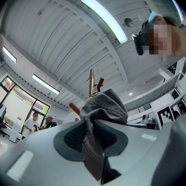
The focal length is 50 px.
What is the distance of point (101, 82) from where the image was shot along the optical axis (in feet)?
0.666

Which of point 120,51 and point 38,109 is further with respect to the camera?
point 38,109

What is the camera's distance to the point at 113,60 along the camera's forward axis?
1430mm

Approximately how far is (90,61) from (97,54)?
0.296m

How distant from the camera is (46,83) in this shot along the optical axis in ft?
5.123

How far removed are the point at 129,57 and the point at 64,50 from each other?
6.303 ft

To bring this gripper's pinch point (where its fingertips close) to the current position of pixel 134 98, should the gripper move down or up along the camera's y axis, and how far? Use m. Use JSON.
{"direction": "down", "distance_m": 0.074}

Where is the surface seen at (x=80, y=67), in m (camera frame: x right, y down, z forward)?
(-0.399, -0.810, 1.600)

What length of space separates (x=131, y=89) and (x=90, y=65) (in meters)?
2.002

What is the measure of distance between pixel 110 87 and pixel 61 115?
3.566 m

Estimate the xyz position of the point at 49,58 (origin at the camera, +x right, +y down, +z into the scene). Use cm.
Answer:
(-138.3, -111.8, 126.6)

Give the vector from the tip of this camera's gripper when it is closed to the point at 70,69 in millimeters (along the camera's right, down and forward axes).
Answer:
(-735, -821, 1537)

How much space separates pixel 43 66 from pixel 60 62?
749 millimetres

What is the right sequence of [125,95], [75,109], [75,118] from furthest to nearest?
[75,118]
[125,95]
[75,109]

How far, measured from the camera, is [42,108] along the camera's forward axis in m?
2.552

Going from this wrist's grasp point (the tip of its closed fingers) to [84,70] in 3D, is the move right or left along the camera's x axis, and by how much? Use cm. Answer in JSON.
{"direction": "left", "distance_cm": 28.3}

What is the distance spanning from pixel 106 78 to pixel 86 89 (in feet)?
3.098

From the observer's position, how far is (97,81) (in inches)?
79.73

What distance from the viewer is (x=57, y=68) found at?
5.169 feet

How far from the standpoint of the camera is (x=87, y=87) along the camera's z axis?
2.228m

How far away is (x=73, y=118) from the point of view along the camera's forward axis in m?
3.932

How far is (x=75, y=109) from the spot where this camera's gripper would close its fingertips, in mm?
81

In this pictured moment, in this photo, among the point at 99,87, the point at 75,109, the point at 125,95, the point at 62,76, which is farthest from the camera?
the point at 125,95

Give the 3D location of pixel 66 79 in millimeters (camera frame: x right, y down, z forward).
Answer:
(-1005, -511, 1930)

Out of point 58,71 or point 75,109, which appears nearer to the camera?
point 75,109

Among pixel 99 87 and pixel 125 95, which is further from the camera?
pixel 125 95

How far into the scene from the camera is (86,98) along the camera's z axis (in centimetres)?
279.8
